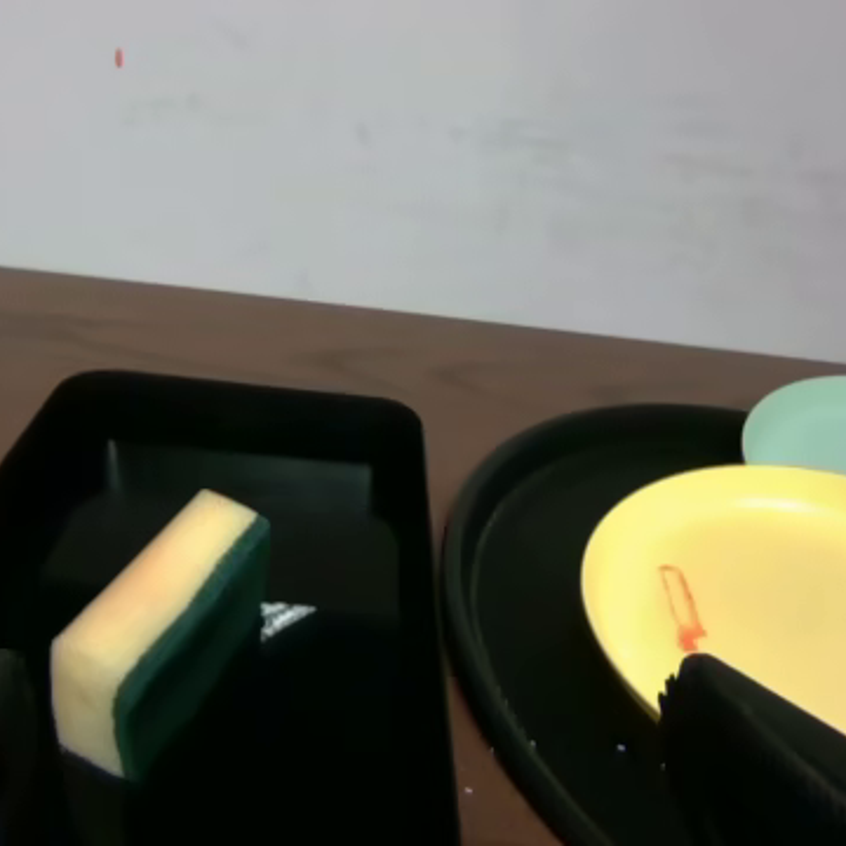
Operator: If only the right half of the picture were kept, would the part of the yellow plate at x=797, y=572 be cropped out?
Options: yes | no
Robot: no
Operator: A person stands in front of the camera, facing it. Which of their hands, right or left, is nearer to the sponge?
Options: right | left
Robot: right
